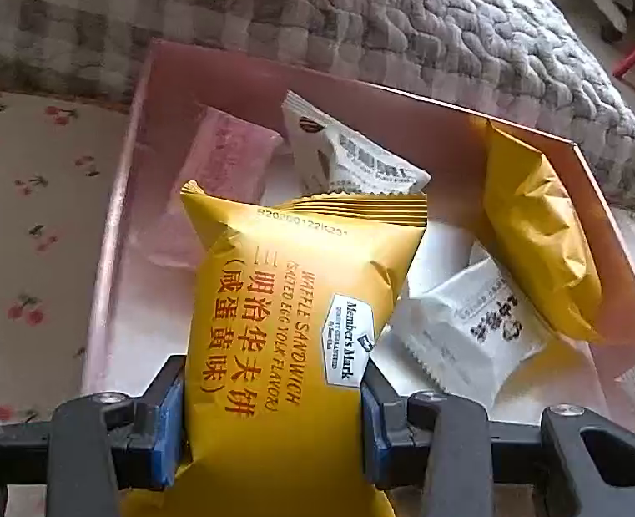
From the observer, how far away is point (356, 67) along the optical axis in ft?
1.078

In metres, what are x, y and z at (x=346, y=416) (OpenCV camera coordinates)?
(0.006, 0.032, 0.123)

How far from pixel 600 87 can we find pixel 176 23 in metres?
0.291

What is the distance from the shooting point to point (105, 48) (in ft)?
0.959

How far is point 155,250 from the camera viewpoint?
241 mm

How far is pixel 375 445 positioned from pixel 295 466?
0.021m

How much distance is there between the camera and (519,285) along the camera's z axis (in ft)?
0.980

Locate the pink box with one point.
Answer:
[141,160]

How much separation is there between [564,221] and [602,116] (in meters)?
0.156

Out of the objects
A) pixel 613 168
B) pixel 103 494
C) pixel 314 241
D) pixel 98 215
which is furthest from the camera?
pixel 613 168

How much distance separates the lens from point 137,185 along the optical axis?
0.274 metres

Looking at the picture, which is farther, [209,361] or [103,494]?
[209,361]

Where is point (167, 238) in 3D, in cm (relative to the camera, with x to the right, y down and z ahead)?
(-6.0, -0.8, 24.2)

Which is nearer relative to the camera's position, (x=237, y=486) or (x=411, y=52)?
(x=237, y=486)

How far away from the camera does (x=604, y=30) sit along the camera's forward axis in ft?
5.248

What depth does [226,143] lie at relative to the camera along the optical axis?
10.77 inches

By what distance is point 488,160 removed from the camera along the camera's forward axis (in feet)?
1.053

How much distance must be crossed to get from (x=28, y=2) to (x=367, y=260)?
0.234 meters

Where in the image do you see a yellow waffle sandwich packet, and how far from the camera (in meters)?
(291, 327), 0.132 meters
